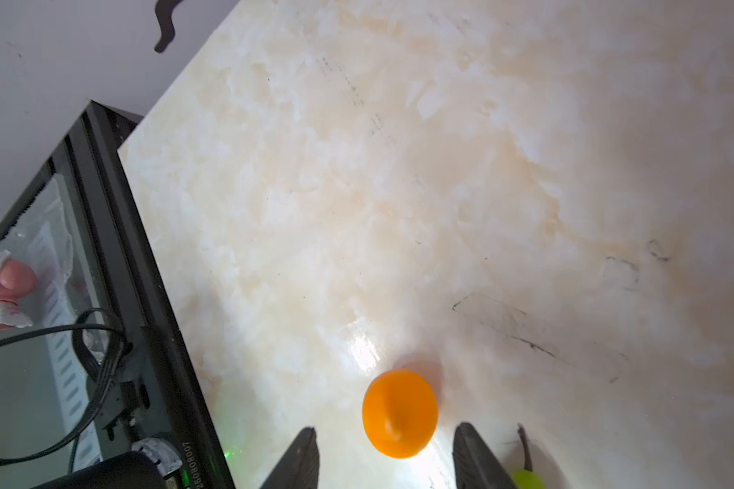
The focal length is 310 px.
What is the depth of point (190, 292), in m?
0.215
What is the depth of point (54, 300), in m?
0.264
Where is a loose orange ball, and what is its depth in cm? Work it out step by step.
Location: (398, 413)
Endpoints: (362, 413), (438, 413)
Size in the image = 438 - 362 = 76 px
Actual size ≈ 3.3 cm
Depth = focal length * actual size / size in the image = 310 * 3.3 / 76 = 13.5 cm
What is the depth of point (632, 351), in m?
0.123
